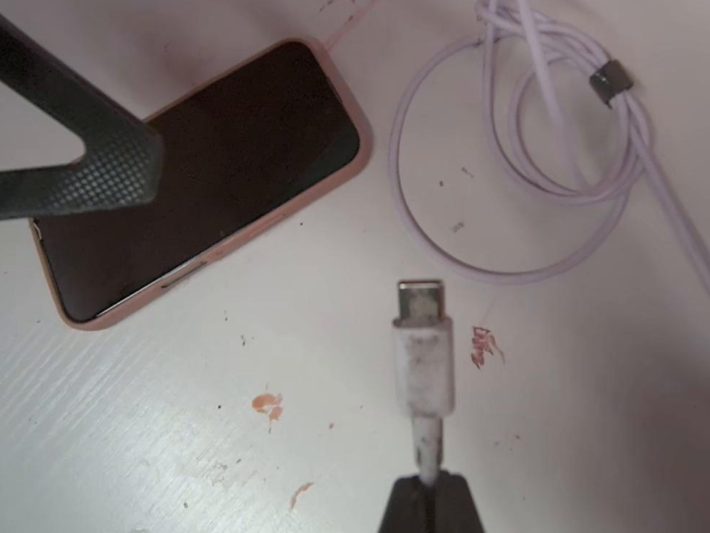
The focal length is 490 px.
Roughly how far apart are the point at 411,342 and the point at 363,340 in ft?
0.421

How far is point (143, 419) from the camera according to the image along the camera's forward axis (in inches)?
8.88

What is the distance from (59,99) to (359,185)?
0.436 feet

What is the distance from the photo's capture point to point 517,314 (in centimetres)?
20.3

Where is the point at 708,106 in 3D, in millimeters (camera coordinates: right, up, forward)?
(166, 70, 202)

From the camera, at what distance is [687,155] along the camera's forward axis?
0.200 metres

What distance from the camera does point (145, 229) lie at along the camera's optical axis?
0.235m

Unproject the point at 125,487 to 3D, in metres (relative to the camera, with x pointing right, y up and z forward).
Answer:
(-0.091, -0.083, 0.221)

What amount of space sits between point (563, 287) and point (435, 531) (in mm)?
145

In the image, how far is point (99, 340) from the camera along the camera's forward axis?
23.7cm

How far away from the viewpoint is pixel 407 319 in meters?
0.089

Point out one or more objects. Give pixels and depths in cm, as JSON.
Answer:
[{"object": "phone", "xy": [234, 163], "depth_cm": 23.3}]

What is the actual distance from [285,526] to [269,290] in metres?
0.089

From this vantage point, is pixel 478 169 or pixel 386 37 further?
pixel 386 37

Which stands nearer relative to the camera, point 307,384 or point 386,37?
point 307,384

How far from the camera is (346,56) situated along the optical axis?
0.801 ft

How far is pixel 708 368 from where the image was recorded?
18.3 centimetres

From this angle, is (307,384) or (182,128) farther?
(182,128)
